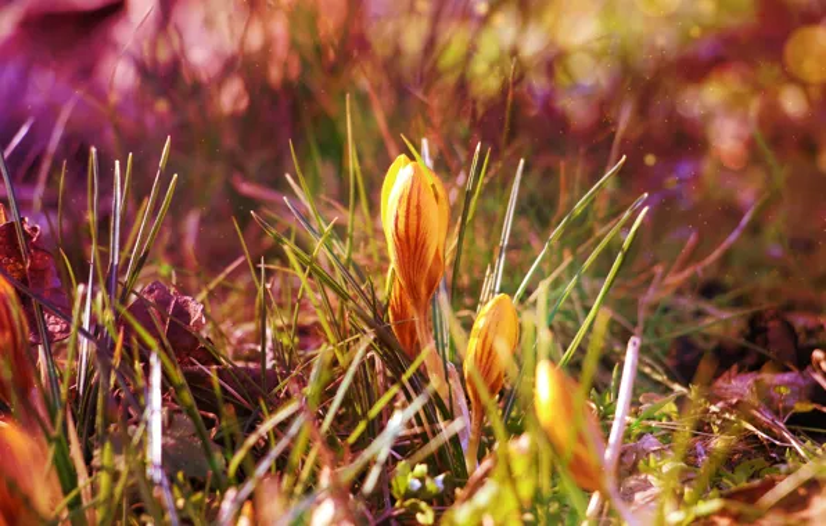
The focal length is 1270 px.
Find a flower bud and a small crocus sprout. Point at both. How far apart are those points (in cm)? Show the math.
Flower bud: pixel (415, 229), depth: about 27.1 cm
Small crocus sprout: pixel (488, 360), depth: about 27.3 cm
Gap in the image plane: about 3.2 cm
Depth gap = 27.3 - 27.1 = 0.2 cm
Straight-line distance = sqrt(gap in the image plane^2 + depth gap^2) = sqrt(3.2^2 + 0.2^2) = 3.2 cm
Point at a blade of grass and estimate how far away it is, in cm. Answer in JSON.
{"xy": [604, 288], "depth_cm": 28.2}
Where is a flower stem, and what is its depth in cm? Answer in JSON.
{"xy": [431, 357], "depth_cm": 29.0}
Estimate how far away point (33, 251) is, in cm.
30.2
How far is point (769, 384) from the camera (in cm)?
35.1
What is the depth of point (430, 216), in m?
0.27
